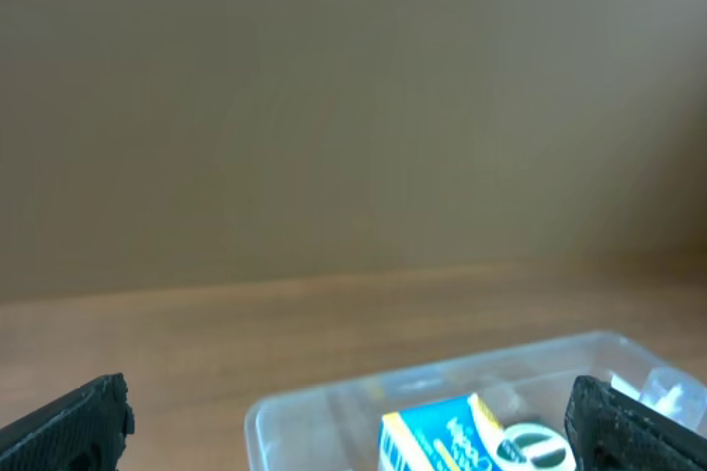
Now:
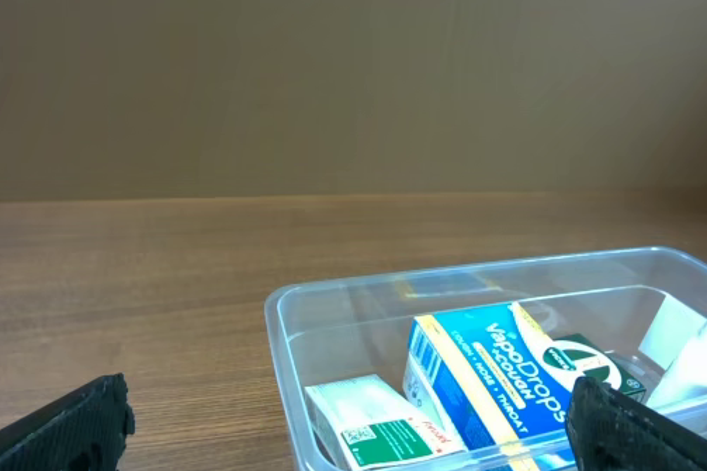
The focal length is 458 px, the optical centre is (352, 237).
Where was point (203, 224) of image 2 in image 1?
[190, 317]
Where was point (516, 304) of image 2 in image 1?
[475, 396]
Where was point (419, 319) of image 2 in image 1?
[386, 420]
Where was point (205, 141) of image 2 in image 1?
[192, 238]
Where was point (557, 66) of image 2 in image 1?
[512, 153]
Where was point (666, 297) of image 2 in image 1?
[613, 375]
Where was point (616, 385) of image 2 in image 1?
[572, 469]
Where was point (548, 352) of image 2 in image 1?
[502, 445]
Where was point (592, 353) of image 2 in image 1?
[546, 435]
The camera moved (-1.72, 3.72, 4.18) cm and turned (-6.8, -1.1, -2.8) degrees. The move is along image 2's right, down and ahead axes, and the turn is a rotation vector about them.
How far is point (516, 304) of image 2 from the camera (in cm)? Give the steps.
Same point in image 1: (475, 396)
Lens distortion: small
Corrected for the turn = (475, 396) rotated by (6.8, 1.1, 2.8) degrees = (474, 344)
Shift in x = 474 - 516 = -42 px
Pixels from centre = 474 - 352 = 122 px
Depth = (focal length · move right - pixels from centre · move ahead) / shift = (458 · (-1.72) - 122 · 4.18) / (-42) = (-787.76 - 509.96) / (-42) = -1297.72 / (-42) = 30.9 cm
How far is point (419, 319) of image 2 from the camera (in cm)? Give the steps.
Same point in image 1: (386, 420)
Lens distortion: small
Corrected for the turn = (386, 420) rotated by (6.8, 1.1, 2.8) degrees = (386, 361)
Shift in y = 361 - 319 = 42 px
Pixels from centre = 361 - 237 = 124 px
Depth = (focal length · move down - pixels from centre · move ahead) / shift = (458 · 3.72 - 124 · 4.18) / 42 = (1703.76 - 518.32) / 42 = 1185.44 / 42 = 28.2 cm
